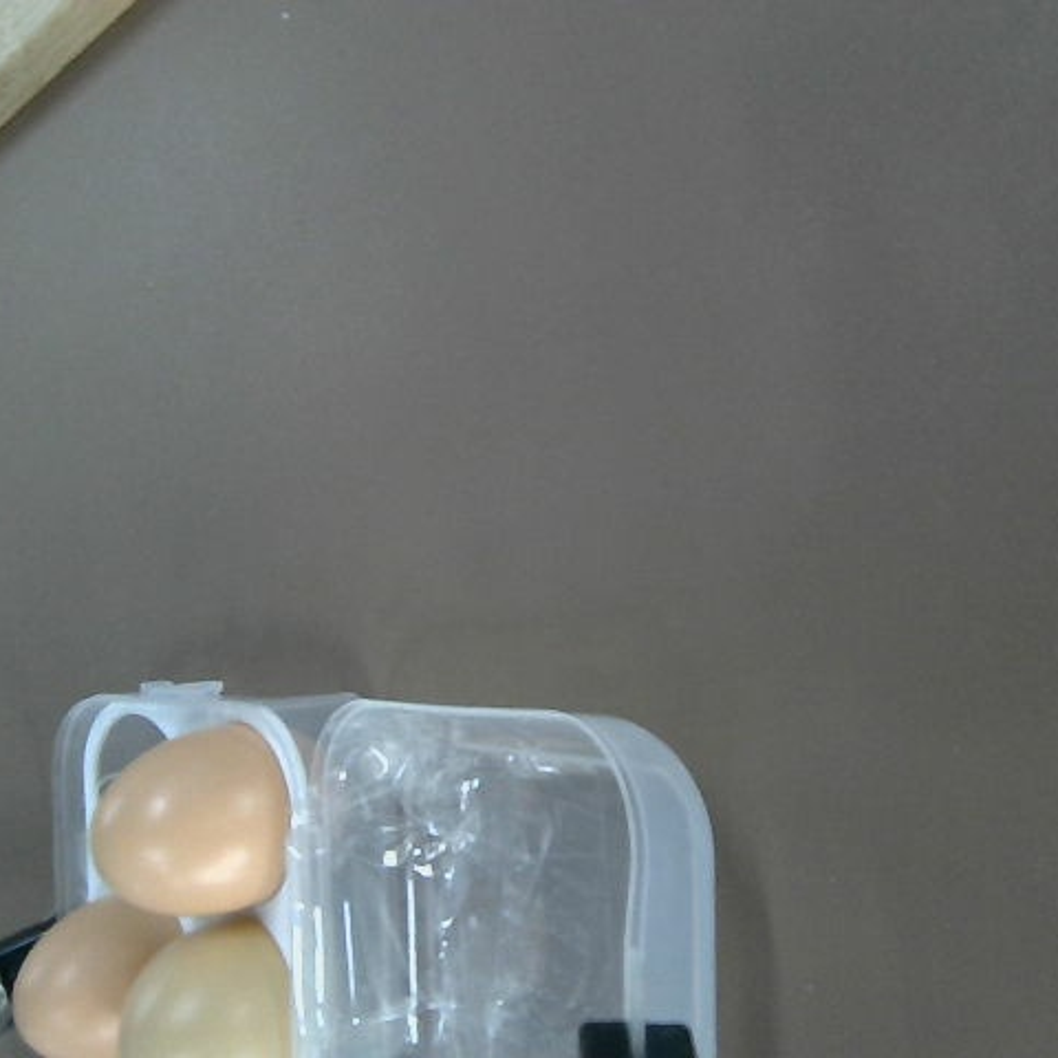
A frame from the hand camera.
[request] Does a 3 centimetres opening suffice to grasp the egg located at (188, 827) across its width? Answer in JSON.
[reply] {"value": false}
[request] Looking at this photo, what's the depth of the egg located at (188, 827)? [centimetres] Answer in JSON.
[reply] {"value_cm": 22.4}
